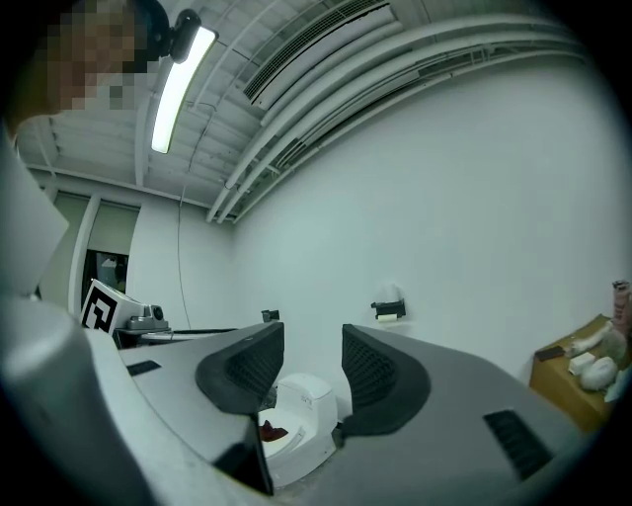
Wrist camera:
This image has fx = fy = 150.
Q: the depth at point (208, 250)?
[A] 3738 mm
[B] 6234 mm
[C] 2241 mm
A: C
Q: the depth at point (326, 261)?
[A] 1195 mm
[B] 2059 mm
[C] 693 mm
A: A
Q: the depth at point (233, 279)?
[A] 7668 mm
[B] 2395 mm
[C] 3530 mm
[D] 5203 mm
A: B
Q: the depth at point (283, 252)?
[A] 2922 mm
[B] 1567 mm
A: B
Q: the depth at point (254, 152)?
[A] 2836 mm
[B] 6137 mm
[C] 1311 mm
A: C
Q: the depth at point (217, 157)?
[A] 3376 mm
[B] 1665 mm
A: B
